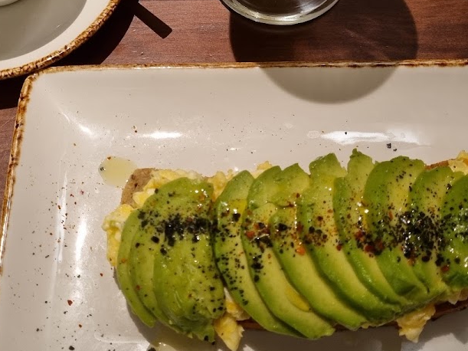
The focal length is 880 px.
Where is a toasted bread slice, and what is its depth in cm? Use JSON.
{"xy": [417, 319], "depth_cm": 36.8}
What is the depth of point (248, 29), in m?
0.46
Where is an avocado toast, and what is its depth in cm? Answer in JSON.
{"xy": [320, 245], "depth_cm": 36.1}
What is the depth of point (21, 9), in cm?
45.9
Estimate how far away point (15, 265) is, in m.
0.38
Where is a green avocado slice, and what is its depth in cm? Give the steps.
Location: (335, 243)
Opposite edges: (311, 162), (370, 323)
Apparent span = sqrt((370 - 311)^2 + (323 - 162)^2) = 171 px
True span ≈ 7.0 cm
Distance = focal length * true span / apparent span = 880 * 7.0 / 171 = 36.0 cm
